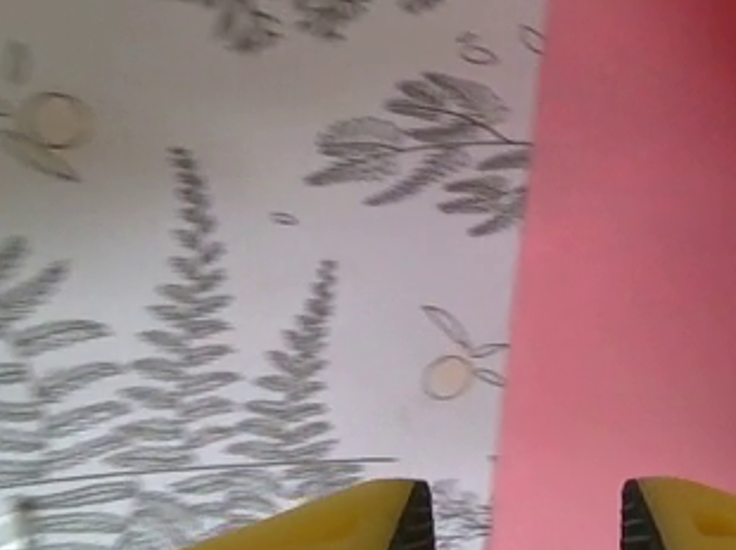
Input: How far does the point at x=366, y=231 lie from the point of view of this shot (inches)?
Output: 5.7 in
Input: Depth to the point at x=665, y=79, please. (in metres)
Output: 0.157 m
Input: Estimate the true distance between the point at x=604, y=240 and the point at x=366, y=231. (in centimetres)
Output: 4.5 cm
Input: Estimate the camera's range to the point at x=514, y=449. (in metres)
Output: 0.168 m
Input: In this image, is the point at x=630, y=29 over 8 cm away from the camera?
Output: yes
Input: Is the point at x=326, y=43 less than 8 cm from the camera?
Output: no
